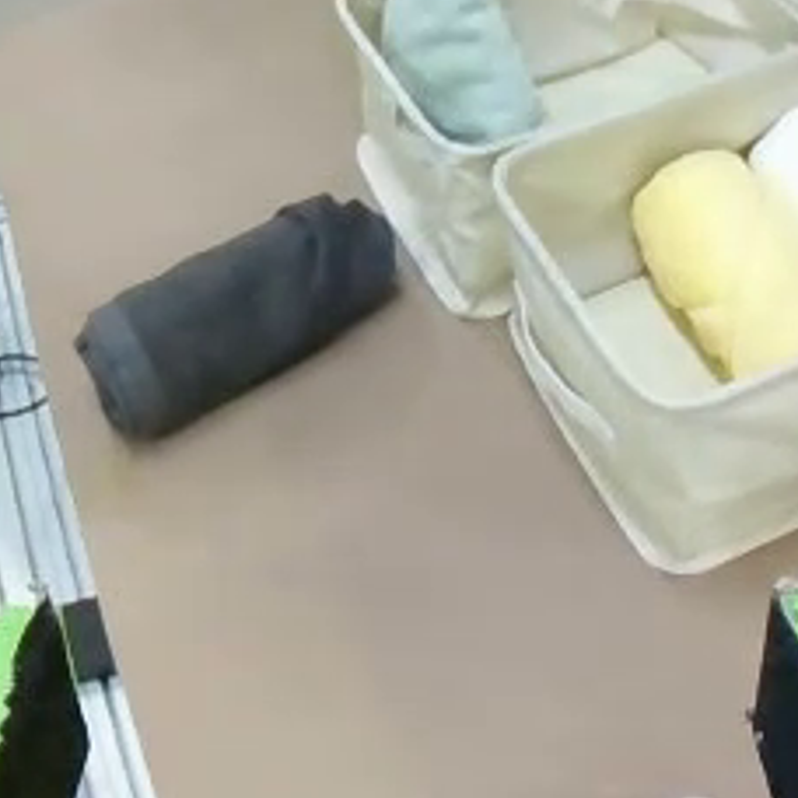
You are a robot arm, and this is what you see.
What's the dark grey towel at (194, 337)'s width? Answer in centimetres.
It measures about 9 cm.
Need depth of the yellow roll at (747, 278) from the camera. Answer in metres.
Depth: 0.70 m.
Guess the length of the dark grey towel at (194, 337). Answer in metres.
Roughly 0.21 m.
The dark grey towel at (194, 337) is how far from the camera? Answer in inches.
The dark grey towel at (194, 337) sits about 30 in away.
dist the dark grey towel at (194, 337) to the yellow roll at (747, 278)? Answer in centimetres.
They're about 33 cm apart.
